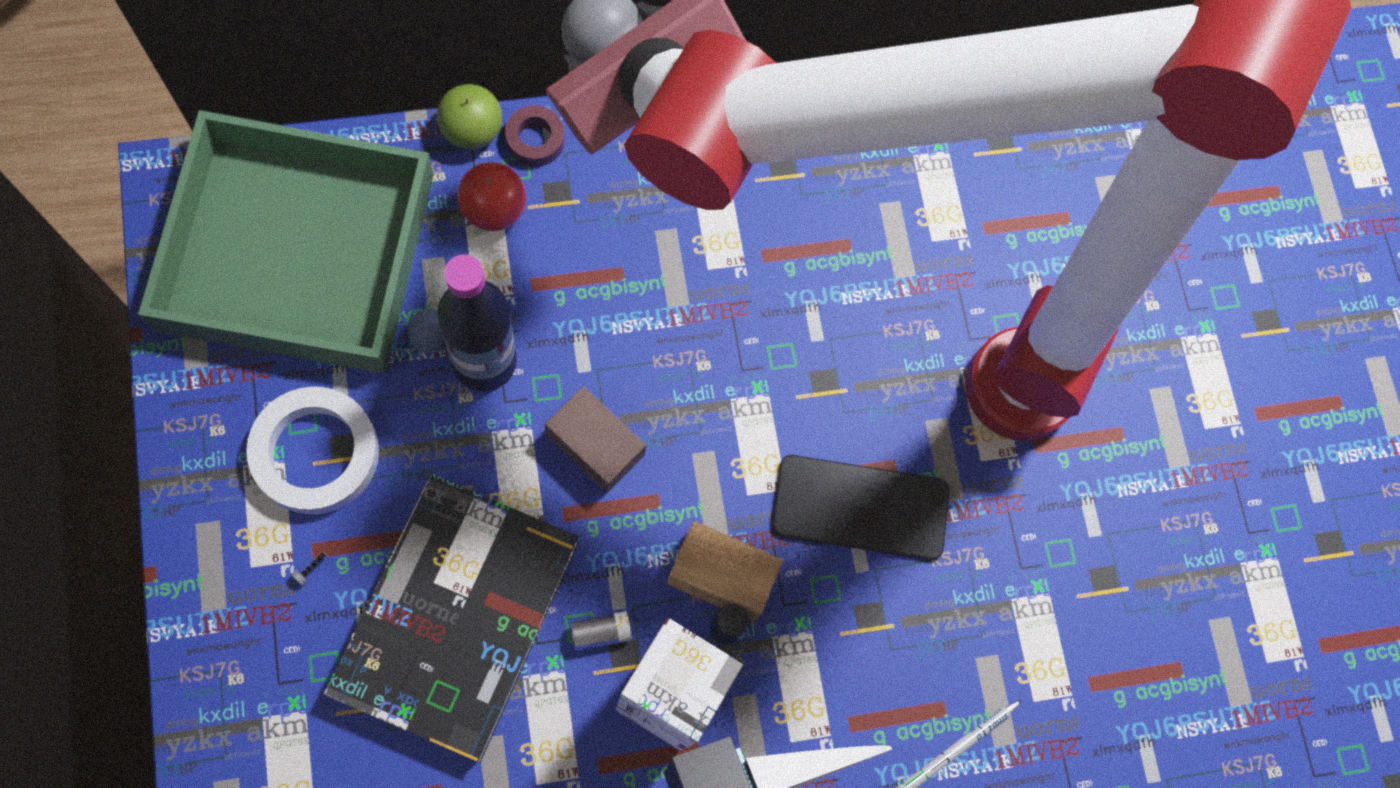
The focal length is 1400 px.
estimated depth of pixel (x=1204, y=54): 0.75 m.
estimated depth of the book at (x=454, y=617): 1.22 m.
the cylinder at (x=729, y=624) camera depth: 1.19 m.
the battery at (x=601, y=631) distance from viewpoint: 1.23 m.
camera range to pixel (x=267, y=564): 1.25 m.
